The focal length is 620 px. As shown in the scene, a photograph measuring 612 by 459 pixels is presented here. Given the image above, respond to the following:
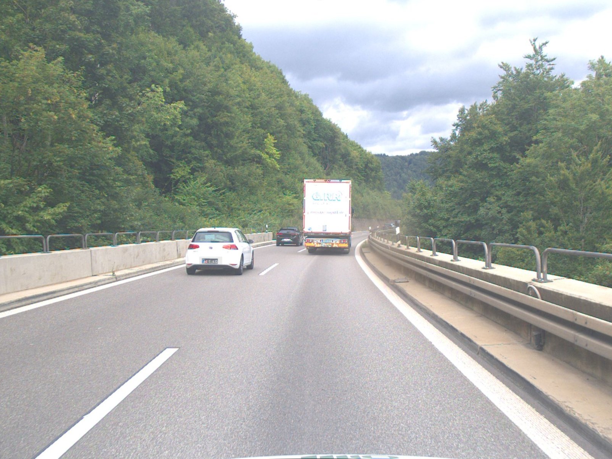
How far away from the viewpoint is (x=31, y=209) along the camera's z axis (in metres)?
19.6

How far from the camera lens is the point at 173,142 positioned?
63.0 metres

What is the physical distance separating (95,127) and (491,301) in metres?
19.7

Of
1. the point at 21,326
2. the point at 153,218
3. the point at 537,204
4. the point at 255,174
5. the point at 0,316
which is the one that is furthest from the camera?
the point at 255,174

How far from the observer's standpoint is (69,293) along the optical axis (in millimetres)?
13809

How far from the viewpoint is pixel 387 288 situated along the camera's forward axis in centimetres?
1542

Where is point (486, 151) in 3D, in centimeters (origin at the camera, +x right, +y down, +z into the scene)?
(1559, -646, 5308)

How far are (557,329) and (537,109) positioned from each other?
54027 millimetres

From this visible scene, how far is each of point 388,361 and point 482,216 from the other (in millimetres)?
43731

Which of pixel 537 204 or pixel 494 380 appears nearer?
pixel 494 380

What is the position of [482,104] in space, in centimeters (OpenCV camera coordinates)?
(2180, -1463, 7559)

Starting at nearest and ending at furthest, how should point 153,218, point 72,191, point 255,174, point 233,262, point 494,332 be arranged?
point 494,332
point 233,262
point 72,191
point 153,218
point 255,174

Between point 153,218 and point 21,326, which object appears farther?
point 153,218

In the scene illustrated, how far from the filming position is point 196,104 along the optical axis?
66862 mm

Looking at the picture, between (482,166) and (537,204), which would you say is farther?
(482,166)

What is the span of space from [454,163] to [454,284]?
2591 inches

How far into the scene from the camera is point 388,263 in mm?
23907

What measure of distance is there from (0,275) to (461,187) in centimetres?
4898

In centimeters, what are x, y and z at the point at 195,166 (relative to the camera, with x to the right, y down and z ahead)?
(-1167, -638, 6561)

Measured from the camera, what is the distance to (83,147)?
21731 mm

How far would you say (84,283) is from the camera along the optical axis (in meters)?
14.8

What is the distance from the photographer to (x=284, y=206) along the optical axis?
79088 mm

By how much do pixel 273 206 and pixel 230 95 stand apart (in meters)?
13.9
